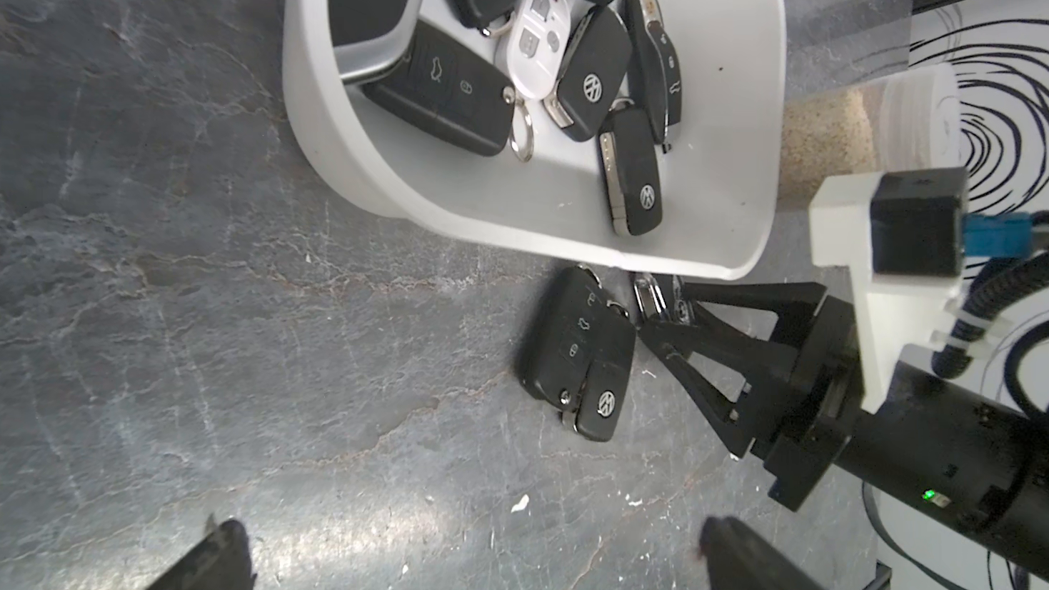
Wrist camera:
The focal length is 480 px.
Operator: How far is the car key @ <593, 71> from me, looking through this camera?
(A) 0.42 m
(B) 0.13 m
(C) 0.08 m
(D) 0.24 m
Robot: D
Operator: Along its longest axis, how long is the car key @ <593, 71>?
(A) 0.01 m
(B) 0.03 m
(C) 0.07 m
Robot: C
